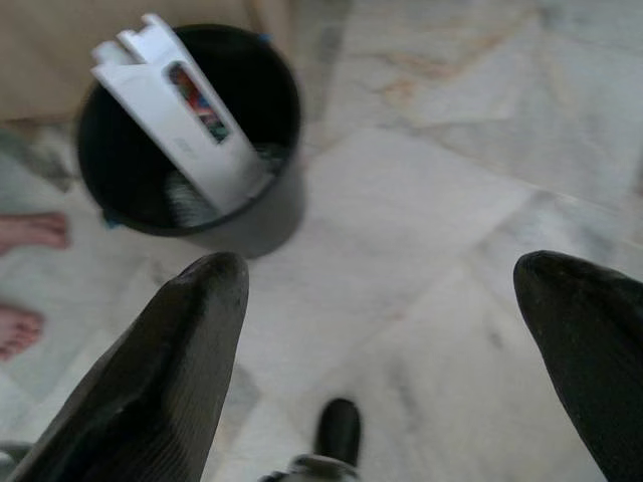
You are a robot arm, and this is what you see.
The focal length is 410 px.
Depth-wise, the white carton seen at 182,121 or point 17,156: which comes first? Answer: white carton seen at 182,121
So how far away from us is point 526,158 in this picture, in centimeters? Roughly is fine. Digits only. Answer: 77
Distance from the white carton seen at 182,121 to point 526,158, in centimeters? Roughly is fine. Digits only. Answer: 62
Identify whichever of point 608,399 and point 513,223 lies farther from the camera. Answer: point 513,223
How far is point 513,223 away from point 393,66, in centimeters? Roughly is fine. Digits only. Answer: 40
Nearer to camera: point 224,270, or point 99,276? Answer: point 224,270
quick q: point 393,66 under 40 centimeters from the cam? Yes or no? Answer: no
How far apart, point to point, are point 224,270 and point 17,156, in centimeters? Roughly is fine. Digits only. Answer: 103
